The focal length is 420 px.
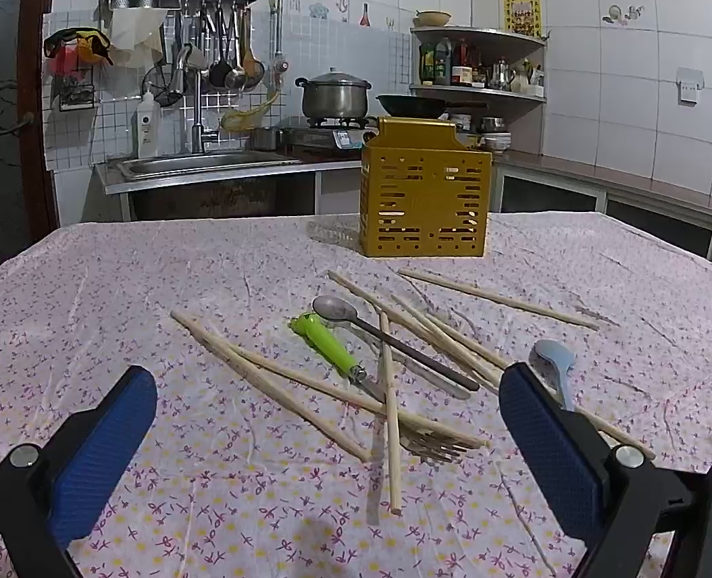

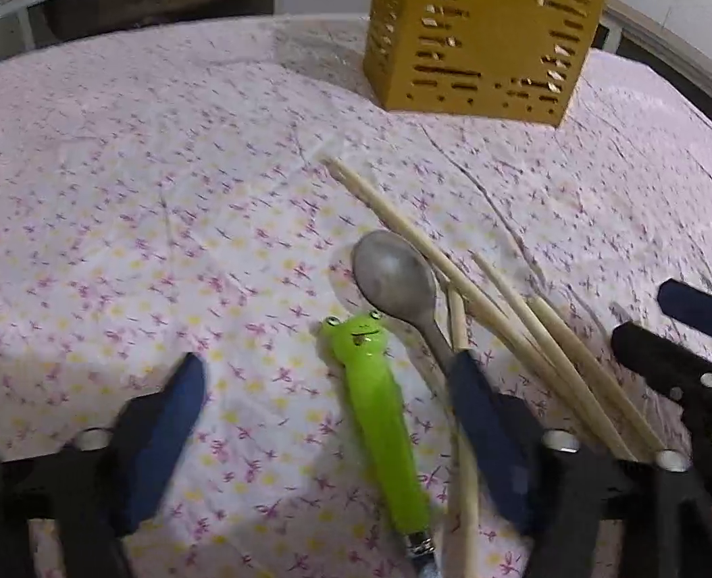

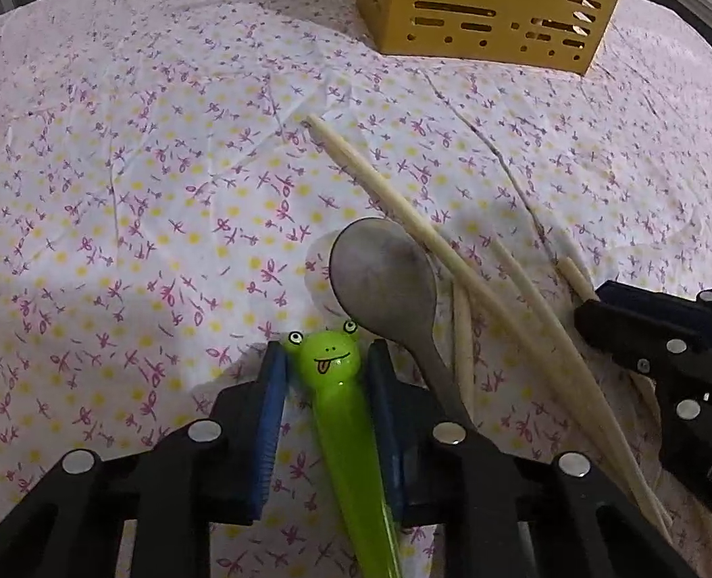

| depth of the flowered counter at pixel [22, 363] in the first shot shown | 23.5cm |
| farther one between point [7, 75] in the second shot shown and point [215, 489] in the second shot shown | point [7, 75] in the second shot shown |
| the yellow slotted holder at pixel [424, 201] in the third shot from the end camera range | 47.4cm |
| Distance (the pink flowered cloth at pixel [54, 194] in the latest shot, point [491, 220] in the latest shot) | 17.9cm |
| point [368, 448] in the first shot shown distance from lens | 21.6cm |
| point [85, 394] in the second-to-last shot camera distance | 12.3cm |
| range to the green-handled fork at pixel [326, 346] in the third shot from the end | 30.0cm |
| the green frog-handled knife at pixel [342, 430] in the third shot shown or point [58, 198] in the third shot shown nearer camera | the green frog-handled knife at pixel [342, 430] in the third shot shown |
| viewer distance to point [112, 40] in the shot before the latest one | 29.1cm |
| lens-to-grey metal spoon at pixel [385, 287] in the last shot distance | 13.4cm |
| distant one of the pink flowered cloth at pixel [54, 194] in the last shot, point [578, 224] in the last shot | point [578, 224] in the last shot |
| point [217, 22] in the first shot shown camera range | 125.6cm |
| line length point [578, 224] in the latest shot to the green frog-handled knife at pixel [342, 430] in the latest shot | 13.1cm |
